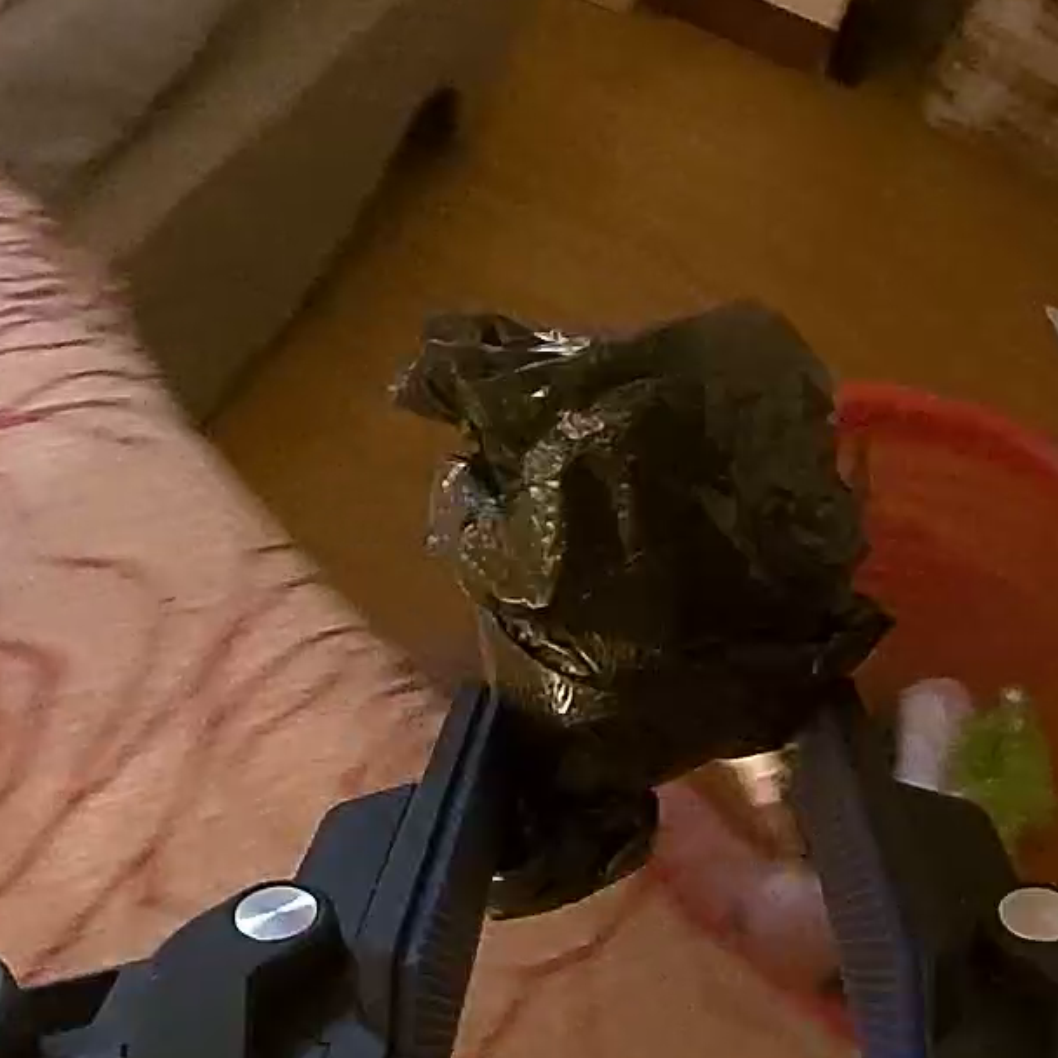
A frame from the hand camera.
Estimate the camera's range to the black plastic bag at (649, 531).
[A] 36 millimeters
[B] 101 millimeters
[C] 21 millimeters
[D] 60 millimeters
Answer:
[B] 101 millimeters
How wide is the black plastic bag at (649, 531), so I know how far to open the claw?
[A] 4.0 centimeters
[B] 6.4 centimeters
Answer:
[A] 4.0 centimeters
